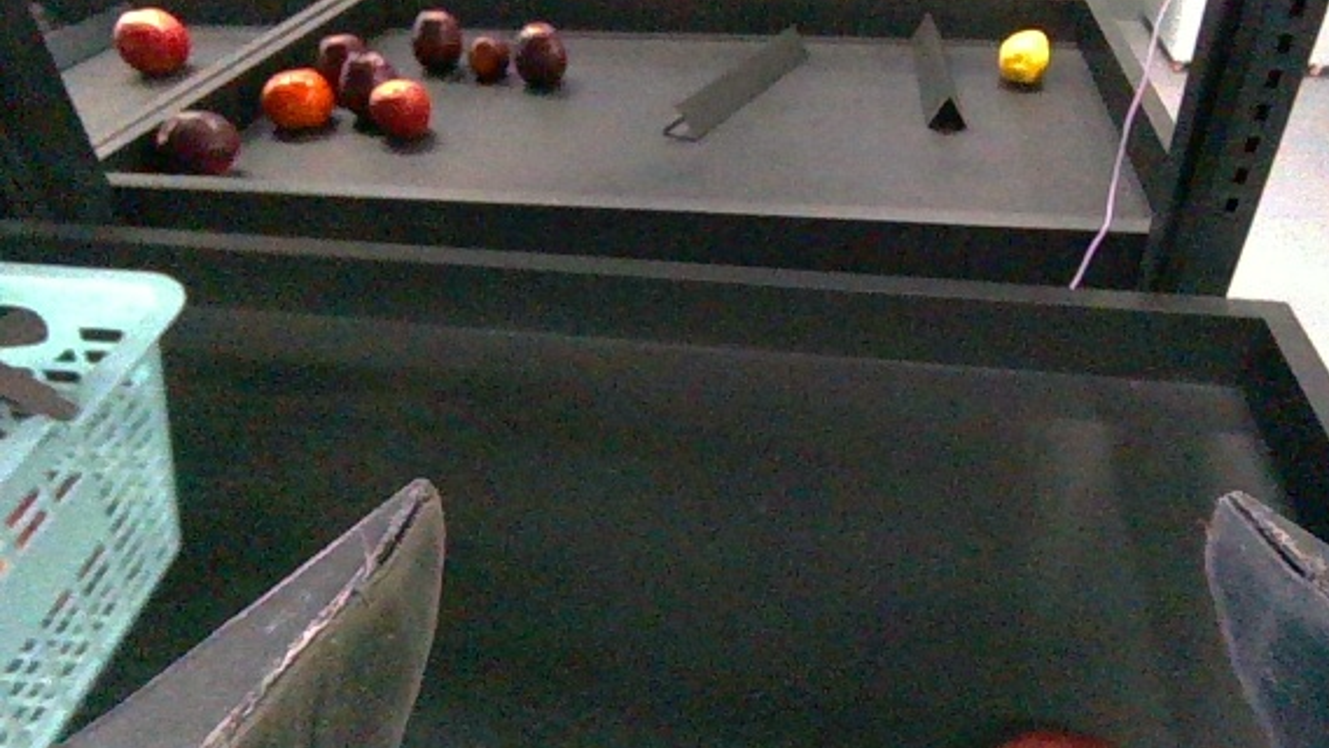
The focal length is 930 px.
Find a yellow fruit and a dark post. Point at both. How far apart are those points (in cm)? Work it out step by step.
Yellow fruit: at (1026, 57), depth ≈ 129.8 cm
Dark post: at (1250, 1), depth ≈ 63.4 cm
Gap in the image plane ≈ 15.0 cm
Depth gap = 129.8 - 63.4 = 66.4 cm
Straight-line distance = √(gap in the image plane² + depth gap²) = √(15.0² + 66.4²) = 68.1 cm
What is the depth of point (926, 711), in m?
0.52
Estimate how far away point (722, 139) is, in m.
1.18
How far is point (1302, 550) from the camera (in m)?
0.09
